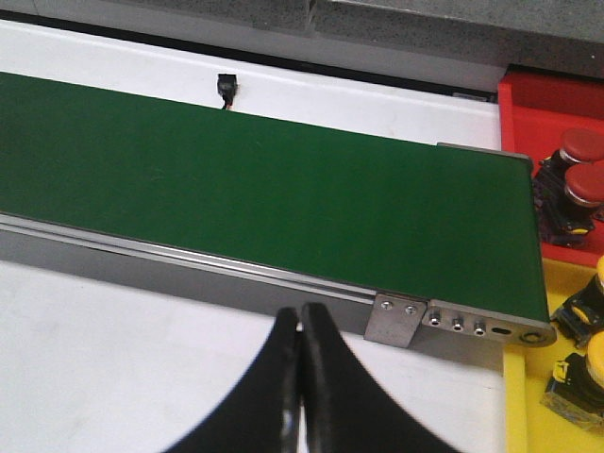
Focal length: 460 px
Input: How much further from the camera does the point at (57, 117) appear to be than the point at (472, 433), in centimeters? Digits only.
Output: 8.2
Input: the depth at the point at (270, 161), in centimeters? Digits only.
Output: 37.2
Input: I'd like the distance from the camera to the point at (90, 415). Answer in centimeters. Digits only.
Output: 31.8
